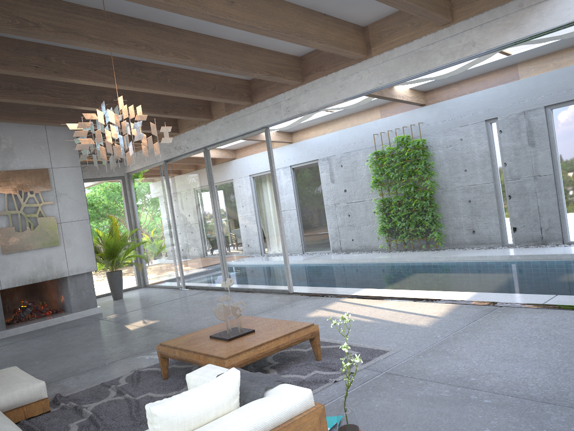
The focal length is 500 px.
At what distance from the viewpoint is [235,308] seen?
4.48 metres

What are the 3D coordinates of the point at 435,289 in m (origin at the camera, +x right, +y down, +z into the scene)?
(2.13, 1.05, 7.11)

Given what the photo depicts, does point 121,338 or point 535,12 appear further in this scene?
point 121,338

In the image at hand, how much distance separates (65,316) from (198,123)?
13.6ft

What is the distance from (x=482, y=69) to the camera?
935 cm

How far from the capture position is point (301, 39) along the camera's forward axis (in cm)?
548

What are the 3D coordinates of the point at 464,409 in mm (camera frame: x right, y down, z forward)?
(1124, 1230, 3148)

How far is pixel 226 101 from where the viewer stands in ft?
25.5

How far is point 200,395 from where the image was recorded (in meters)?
2.31

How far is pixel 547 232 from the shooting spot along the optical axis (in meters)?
9.03

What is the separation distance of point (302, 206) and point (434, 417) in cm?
1073

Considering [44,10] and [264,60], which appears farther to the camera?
[264,60]

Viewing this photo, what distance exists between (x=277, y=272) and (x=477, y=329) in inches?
161

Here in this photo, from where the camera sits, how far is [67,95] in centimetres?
720

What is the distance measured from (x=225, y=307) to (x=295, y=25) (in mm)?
3109

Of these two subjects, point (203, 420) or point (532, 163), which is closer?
point (203, 420)

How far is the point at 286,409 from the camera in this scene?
2395 millimetres

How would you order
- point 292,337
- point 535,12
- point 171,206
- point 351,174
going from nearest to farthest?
point 292,337 → point 535,12 → point 171,206 → point 351,174

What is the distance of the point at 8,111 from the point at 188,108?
2.77 m

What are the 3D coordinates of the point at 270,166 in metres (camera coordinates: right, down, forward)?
(-0.27, -0.80, 8.11)

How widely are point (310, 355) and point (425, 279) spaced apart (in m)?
3.85

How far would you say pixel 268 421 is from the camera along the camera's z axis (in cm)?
232

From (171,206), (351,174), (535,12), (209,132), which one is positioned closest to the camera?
(535,12)
